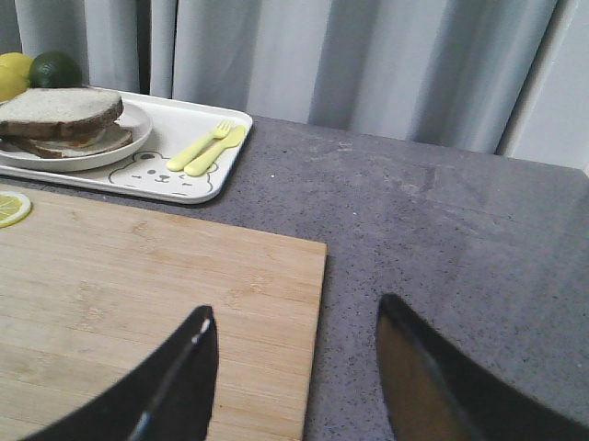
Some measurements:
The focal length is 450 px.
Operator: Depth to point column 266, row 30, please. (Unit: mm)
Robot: About 705 millimetres.
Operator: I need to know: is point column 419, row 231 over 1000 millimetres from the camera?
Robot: no
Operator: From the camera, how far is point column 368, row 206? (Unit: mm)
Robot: Its depth is about 536 millimetres.
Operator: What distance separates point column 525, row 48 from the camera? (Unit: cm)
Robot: The depth is 63.7 centimetres.
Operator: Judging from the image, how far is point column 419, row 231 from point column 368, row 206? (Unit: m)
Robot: approx 0.066 metres
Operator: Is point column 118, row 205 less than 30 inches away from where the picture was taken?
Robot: yes
